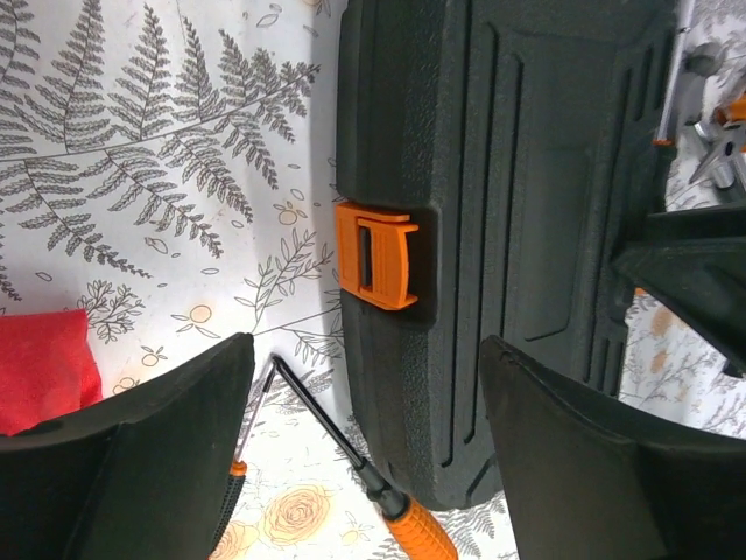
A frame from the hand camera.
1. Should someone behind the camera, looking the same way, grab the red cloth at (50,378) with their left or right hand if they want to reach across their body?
right
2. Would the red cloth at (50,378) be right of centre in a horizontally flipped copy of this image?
yes
